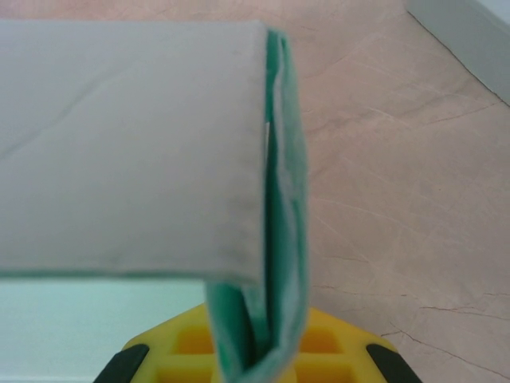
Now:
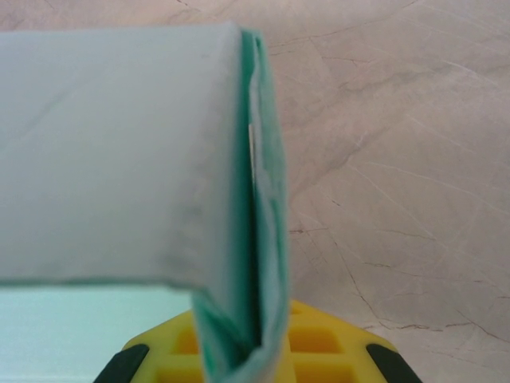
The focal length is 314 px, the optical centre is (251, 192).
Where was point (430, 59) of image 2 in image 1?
[356, 106]
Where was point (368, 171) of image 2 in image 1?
[312, 206]
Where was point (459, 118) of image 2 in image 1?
[381, 156]
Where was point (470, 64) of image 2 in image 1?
[387, 109]
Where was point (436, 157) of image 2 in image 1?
[365, 191]
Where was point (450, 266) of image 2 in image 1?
[381, 284]
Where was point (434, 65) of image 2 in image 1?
[360, 111]
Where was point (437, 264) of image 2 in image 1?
[371, 283]
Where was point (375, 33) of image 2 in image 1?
[312, 86]
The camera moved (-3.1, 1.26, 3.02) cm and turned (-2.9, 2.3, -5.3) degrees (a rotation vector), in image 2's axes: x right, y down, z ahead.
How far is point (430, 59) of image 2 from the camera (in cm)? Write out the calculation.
In image 1: (356, 106)
Lens distortion: small
Corrected for the turn = (356, 106) rotated by (2.9, -2.3, 5.3) degrees = (352, 100)
Disparity in x = 352 - 430 = -78 px
Pixels from centre = 352 - 251 = 101 px
Depth = (focal length · move right - pixels from centre · move ahead) / disparity = (314 · (-3.1) - 101 · 3.02) / (-78) = (-973.4 - 305.02) / (-78) = -1278.42 / (-78) = 16.4 cm
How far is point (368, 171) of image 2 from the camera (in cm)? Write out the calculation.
In image 1: (312, 206)
Lens distortion: small
Corrected for the turn = (312, 206) rotated by (2.9, -2.3, 5.3) degrees = (298, 195)
Disparity in x = 298 - 368 = -70 px
Pixels from centre = 298 - 251 = 47 px
Depth = (focal length · move right - pixels from centre · move ahead) / disparity = (314 · (-3.1) - 47 · 3.02) / (-70) = (-973.4 - 141.94) / (-70) = -1115.34 / (-70) = 15.9 cm
